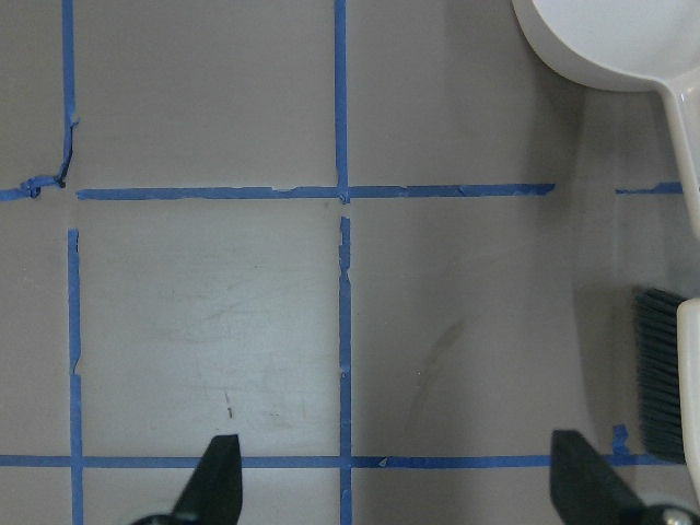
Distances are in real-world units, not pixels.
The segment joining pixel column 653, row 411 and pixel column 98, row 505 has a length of 19.6 inches.
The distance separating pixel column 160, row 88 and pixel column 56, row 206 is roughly 5.5 inches.
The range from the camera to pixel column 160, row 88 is 17.5 inches.
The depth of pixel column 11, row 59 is 17.5 inches.
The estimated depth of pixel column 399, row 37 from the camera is 17.3 inches.
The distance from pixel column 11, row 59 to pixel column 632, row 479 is 26.0 inches.
